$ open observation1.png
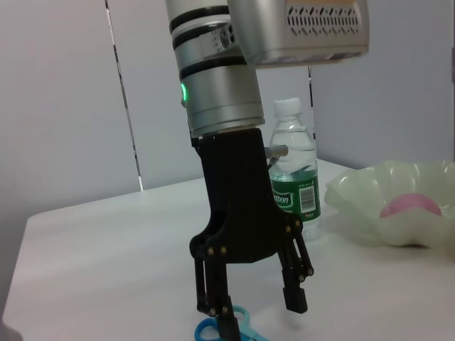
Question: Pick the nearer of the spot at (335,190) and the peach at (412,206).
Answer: the peach at (412,206)

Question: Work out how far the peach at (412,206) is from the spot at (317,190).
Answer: ~10.9 cm

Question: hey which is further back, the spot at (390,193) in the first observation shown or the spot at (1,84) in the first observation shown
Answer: the spot at (1,84) in the first observation shown

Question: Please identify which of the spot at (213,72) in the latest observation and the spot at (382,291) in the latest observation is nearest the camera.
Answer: the spot at (213,72) in the latest observation

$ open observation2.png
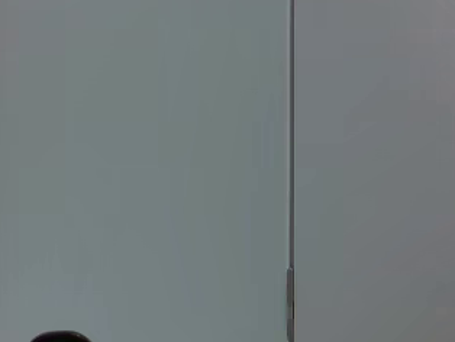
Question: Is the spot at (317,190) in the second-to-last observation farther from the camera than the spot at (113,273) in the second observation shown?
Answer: no

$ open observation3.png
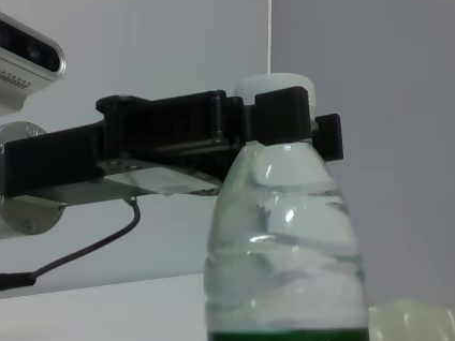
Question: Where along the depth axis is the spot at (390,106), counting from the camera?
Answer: ~66.5 cm

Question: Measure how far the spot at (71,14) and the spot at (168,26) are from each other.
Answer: ~12.1 cm

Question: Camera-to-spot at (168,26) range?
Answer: ~80.6 cm

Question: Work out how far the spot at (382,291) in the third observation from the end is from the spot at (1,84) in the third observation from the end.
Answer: ~71.0 cm

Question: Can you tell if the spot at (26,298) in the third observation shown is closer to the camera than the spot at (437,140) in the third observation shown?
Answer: no

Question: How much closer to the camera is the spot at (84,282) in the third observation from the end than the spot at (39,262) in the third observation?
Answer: 26.7 cm

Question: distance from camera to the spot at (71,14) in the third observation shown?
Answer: ~75.5 cm

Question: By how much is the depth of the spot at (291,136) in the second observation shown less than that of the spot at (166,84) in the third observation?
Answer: 22.0 cm

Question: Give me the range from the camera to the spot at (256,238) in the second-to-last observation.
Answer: ~61.0 cm

